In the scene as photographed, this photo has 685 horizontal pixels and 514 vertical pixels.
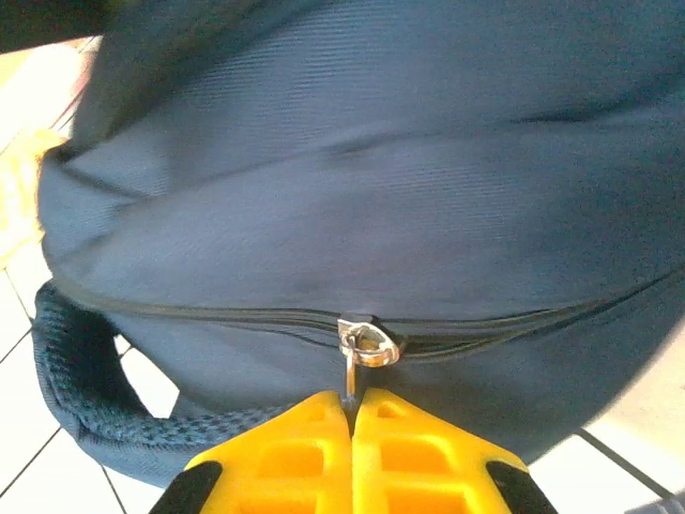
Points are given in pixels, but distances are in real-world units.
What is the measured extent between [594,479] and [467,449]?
0.152 m

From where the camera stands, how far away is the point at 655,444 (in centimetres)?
17.2

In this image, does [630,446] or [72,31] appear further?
[630,446]

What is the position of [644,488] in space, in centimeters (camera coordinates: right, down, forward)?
(12.1, 9.1, 16.8)

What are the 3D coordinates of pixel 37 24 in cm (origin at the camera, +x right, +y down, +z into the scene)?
(-6.5, -5.1, 9.0)

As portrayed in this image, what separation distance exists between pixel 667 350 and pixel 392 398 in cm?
16.5

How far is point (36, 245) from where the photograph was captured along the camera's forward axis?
1.263 ft

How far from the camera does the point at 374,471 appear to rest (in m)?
0.061

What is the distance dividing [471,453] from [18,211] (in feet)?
1.488

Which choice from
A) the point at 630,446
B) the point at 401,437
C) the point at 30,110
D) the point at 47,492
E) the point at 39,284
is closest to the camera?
the point at 401,437

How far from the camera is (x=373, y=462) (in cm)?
6.3

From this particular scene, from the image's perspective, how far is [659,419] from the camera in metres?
0.175

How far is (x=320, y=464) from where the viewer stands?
7.0 centimetres

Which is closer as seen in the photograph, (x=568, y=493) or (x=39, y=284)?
(x=568, y=493)

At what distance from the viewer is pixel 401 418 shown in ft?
0.253

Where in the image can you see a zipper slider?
[367,343]

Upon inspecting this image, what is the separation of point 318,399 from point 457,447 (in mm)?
30

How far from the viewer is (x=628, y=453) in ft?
0.572
